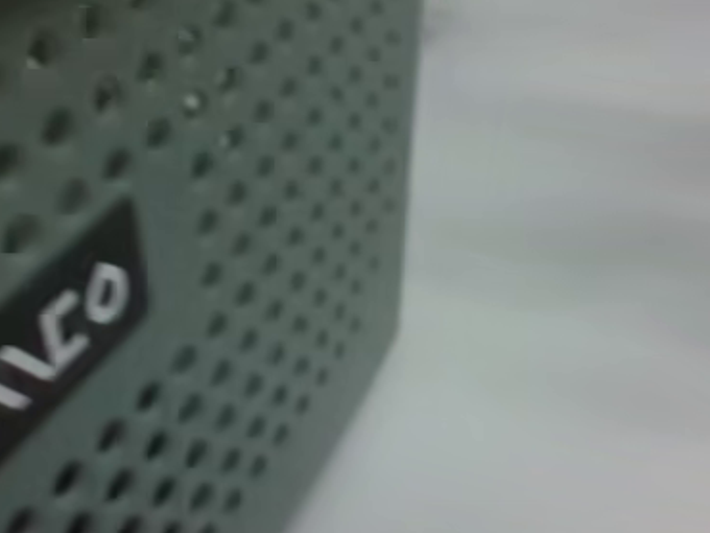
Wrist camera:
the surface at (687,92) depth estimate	45 cm.
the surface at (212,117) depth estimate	18 cm.
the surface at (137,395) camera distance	18 cm.
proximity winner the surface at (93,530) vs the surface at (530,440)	The surface at (93,530).
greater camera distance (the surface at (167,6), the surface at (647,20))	The surface at (647,20).
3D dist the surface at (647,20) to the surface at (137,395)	39 cm.
